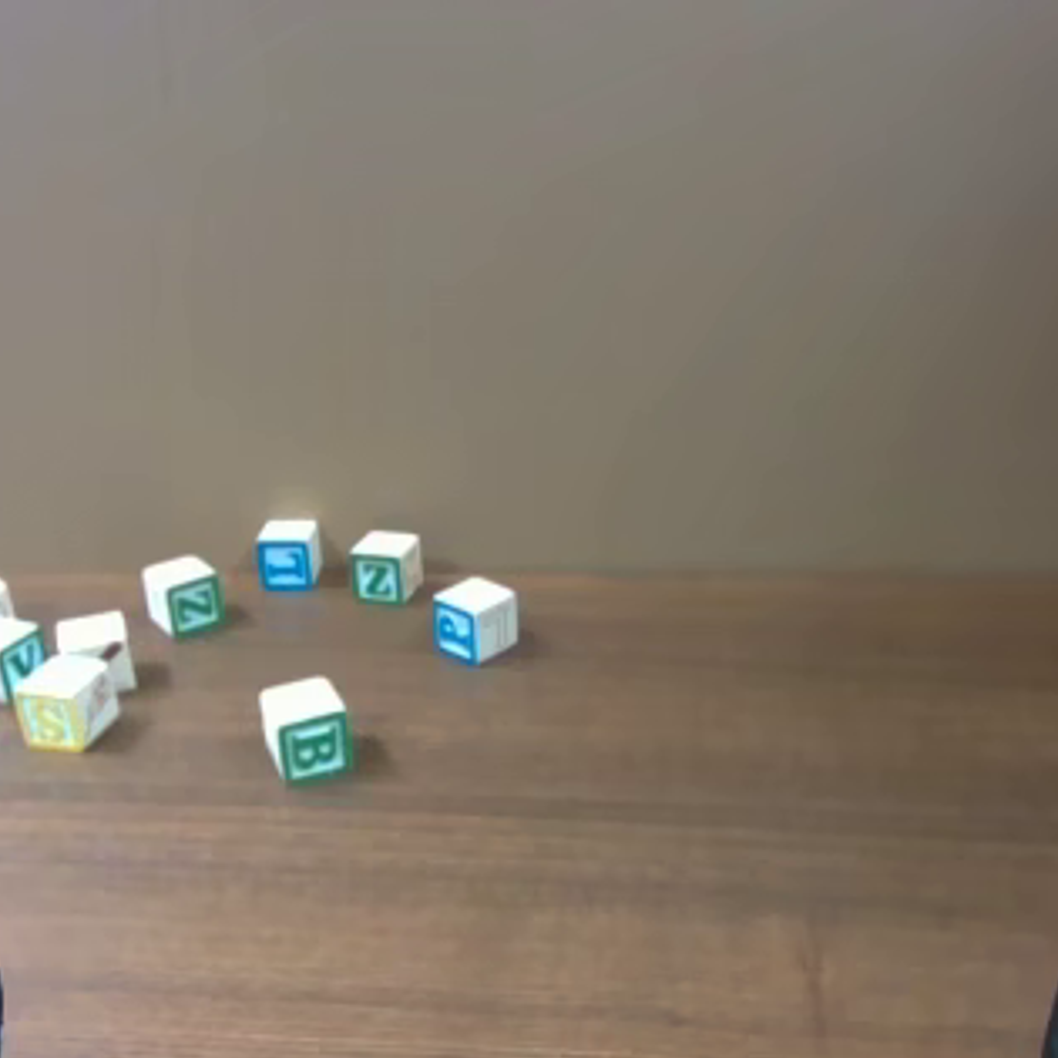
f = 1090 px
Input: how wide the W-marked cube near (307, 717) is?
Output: The W-marked cube near (307, 717): about 3.3 centimeters.
